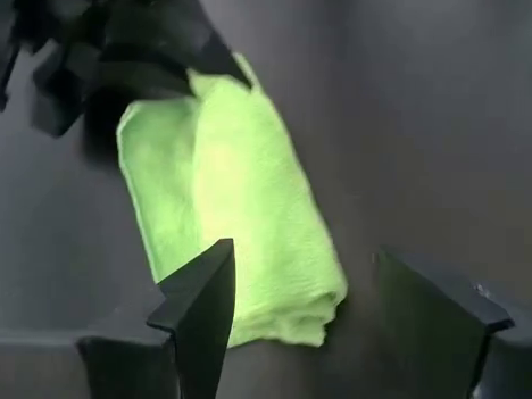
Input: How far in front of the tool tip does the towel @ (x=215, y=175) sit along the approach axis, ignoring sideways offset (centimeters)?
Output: It's 7 cm.
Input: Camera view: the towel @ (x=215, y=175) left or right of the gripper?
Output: Left, no doubt.
